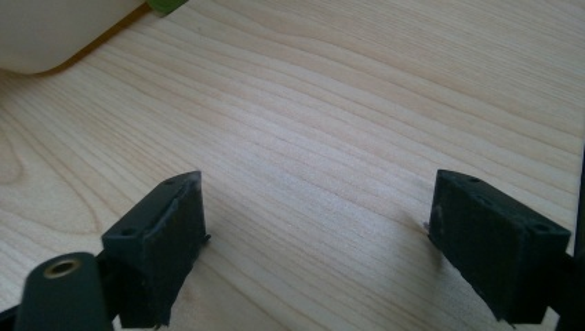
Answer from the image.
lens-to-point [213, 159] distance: 11.8 centimetres
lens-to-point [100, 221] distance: 10.4 centimetres
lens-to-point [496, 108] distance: 13.6 centimetres
